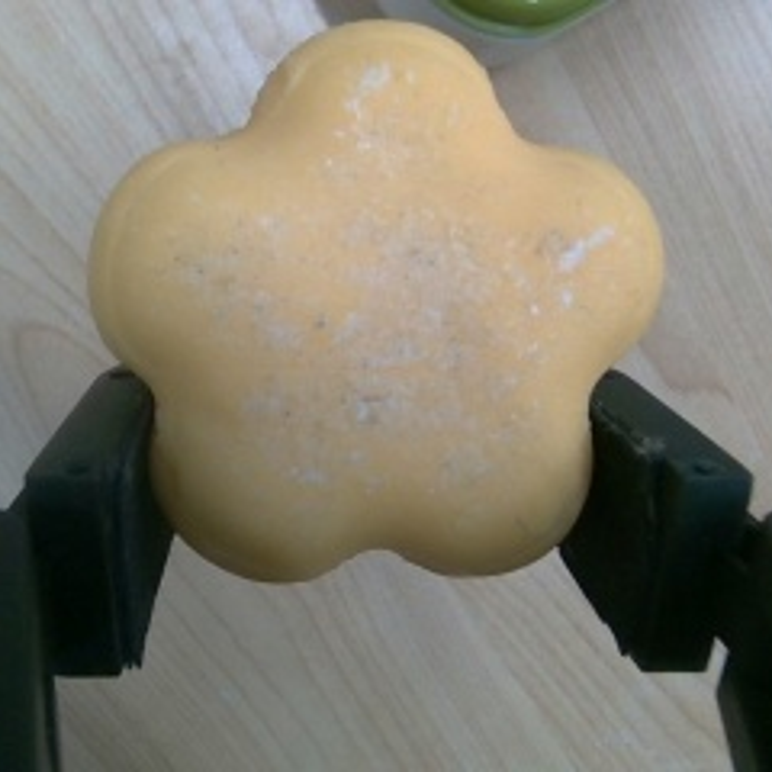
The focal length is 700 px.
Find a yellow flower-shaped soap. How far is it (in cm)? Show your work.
Position in the image: (377, 268)
Edge pixels: (152, 159), (581, 497)
Size in the image = sqrt((581 - 152)^2 + (497 - 159)^2) = 546 px
Real size: about 5.9 cm
Depth = focal length * real size / size in the image = 700 * 5.9 / 546 = 7.6 cm
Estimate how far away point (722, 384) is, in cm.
17.2
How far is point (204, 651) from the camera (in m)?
0.159
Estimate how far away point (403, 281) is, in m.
0.070
